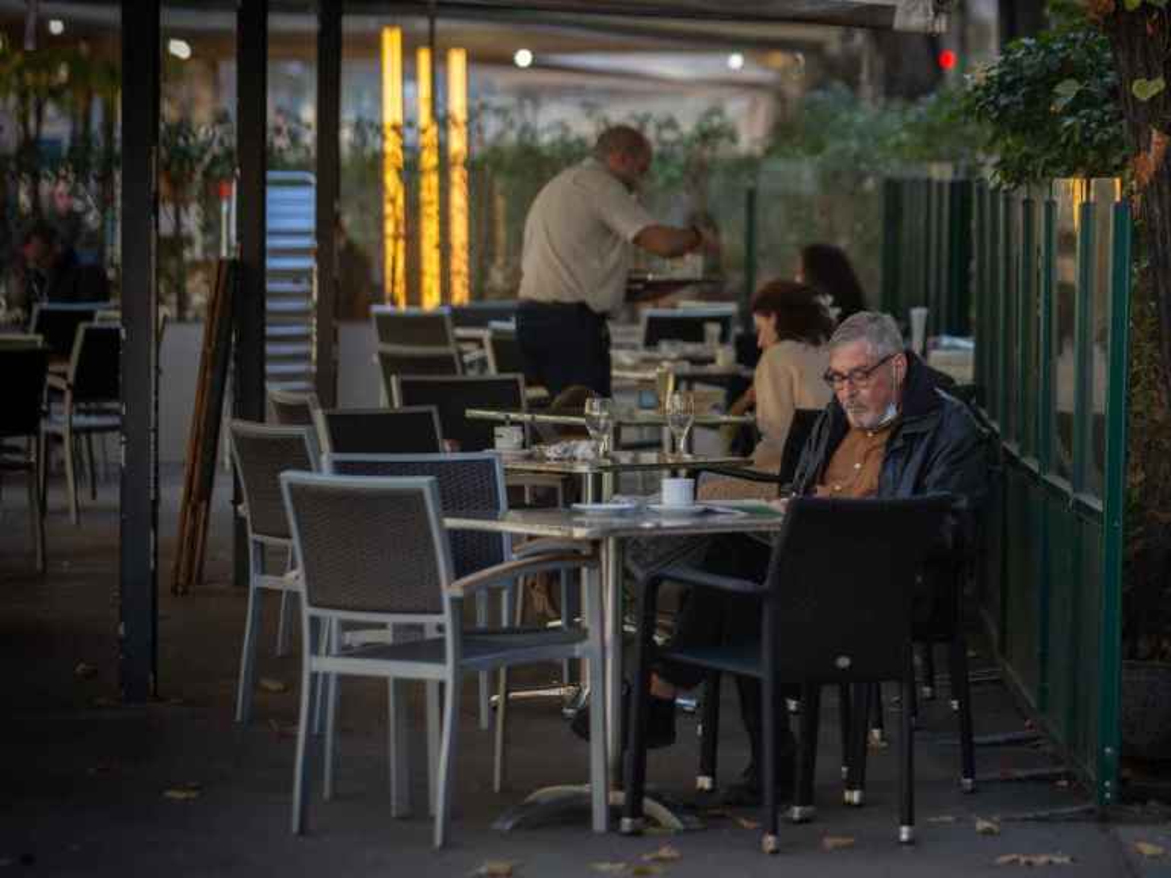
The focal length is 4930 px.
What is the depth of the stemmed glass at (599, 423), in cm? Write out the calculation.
Edges: (595, 396), (605, 457)
Physical size ~ 21.1 cm
Apparent size = sqrt((605 - 595)**2 + (457 - 396)**2) = 62 px
Distance from the camera = focal length * physical size / apparent size = 4930 * 21.1 / 62 = 1677.8 cm
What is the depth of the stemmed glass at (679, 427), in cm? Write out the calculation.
Edges: (679, 390), (679, 455)
Physical size ~ 22.7 cm
Apparent size = 455 - 390 = 65 px
Distance from the camera = focal length * physical size / apparent size = 4930 * 22.7 / 65 = 1721.7 cm
